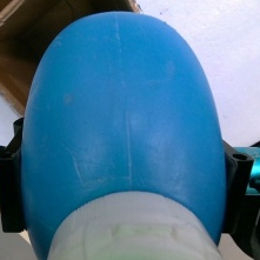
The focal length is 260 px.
Estimate how far from the lens the spot at (44, 24) is.
From the lens, the spot at (44, 24) is about 285 millimeters away.

How far back from the lens is the bottle at pixel (121, 127)?
Measured from the camera, the bottle at pixel (121, 127) is 69 millimeters away.

Please report the distance between the lens and the spot at (252, 113).
In camera coordinates, the spot at (252, 113) has a depth of 370 millimeters.

Please estimate how far the spot at (44, 24) lies from the bottle at pixel (121, 127).
distance from the spot at (44, 24) to the bottle at pixel (121, 127) is roughly 267 millimeters

